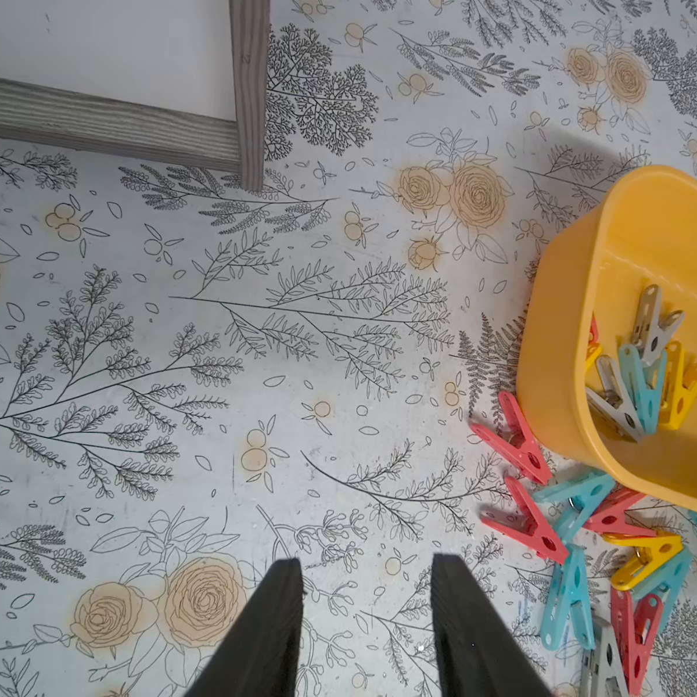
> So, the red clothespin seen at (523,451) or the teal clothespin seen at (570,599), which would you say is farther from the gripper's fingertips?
The teal clothespin
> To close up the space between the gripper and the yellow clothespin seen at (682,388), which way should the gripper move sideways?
Right
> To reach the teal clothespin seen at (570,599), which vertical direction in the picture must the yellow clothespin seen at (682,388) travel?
Down
